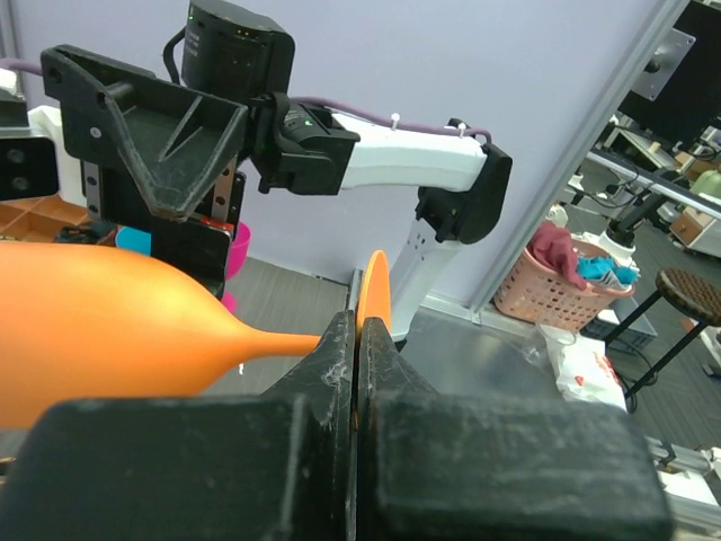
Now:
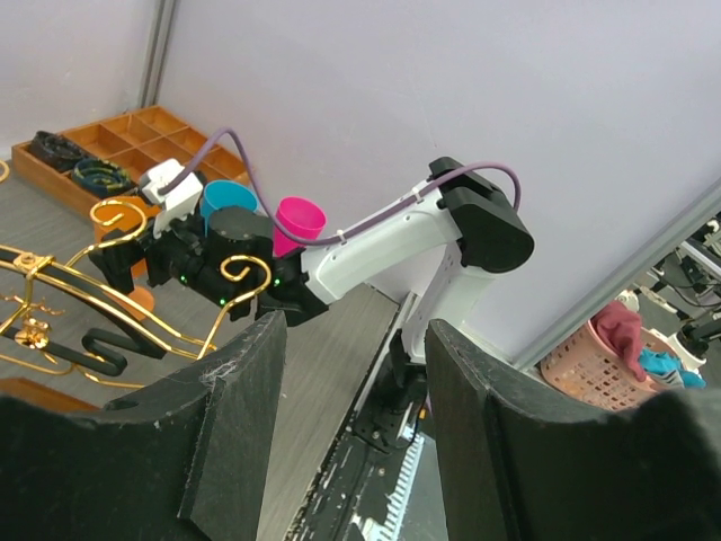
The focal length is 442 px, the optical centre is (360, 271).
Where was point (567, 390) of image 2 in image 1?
[523, 316]
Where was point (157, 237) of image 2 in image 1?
hidden
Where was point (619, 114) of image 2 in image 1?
[499, 51]
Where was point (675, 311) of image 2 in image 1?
[598, 213]
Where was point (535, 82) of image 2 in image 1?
[414, 39]
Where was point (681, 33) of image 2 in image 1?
out of view
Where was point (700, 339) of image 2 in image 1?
[626, 231]
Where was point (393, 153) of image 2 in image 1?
hidden
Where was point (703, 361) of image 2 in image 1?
[633, 249]
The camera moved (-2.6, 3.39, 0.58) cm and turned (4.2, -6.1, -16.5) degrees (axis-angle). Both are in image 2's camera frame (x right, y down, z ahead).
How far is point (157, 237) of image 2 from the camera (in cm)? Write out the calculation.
Same point in image 1: hidden, so can't triangulate
Depth: about 48.9 cm
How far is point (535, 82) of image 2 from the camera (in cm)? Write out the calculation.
Same point in image 1: (414, 39)
Lens distortion: small
With the camera's turn undone = (414, 39) rotated by (-4.2, 6.1, 16.5) degrees = (519, 104)
Parallax in y = 104 - 82 = 22 px
Pixels from centre = 104 - 271 = -167 px
Depth = (focal length * move down - pixels from centre * move ahead) / parallax = (442 * 3.39 - (-167) * 0.58) / 22 = (1498.38 - (-96.86)) / 22 = 1595.24 / 22 = 72.5 cm
